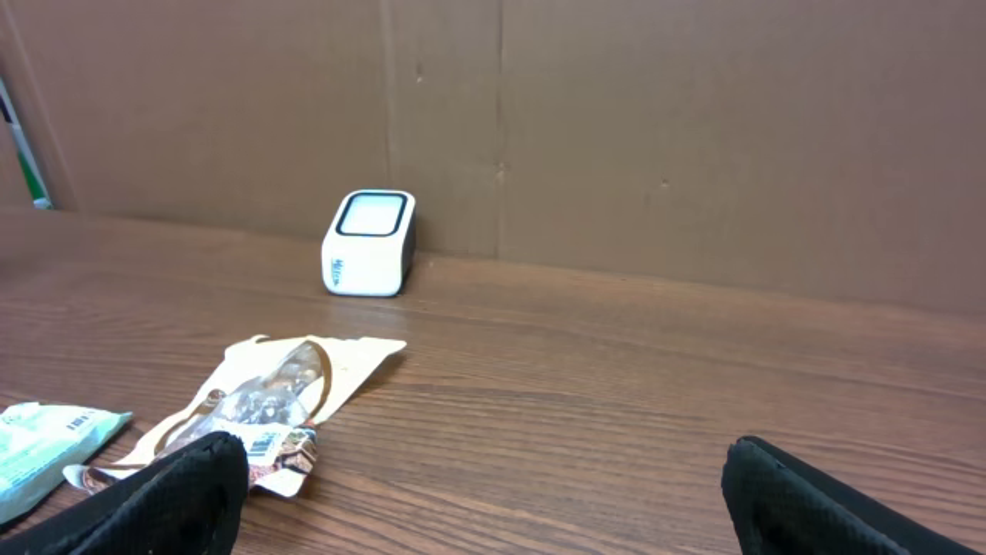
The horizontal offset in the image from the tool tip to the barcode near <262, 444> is 13.9 centimeters left.
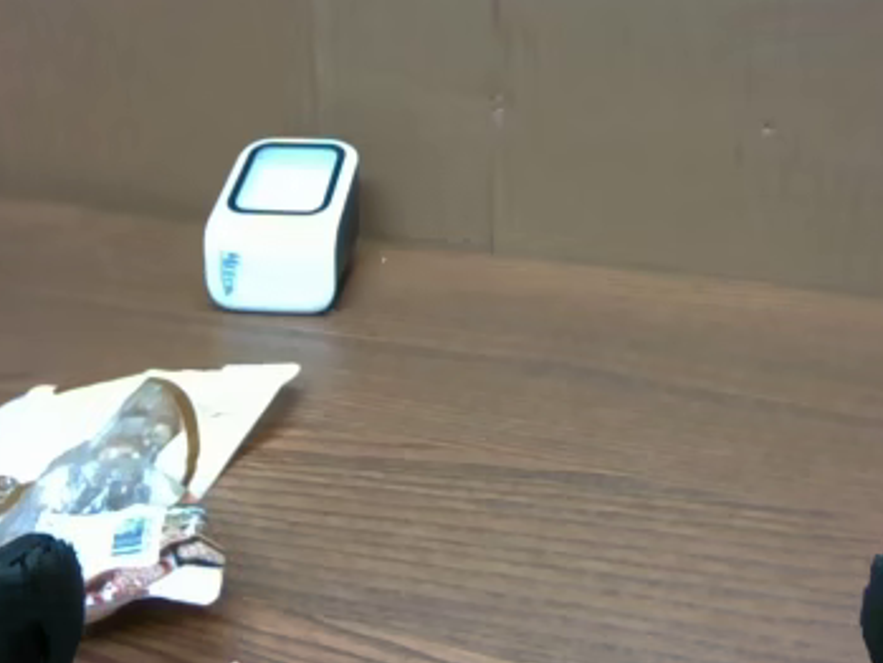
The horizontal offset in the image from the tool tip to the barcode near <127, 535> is 13.5 centimeters left.
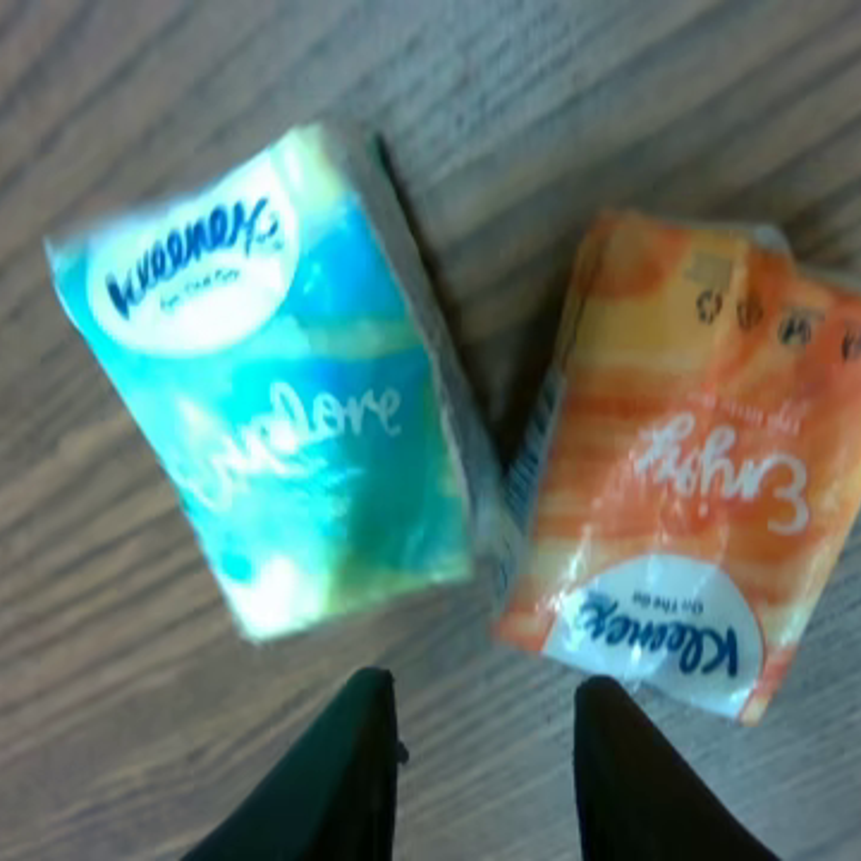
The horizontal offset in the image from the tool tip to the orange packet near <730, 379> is 3.5 centimeters right.
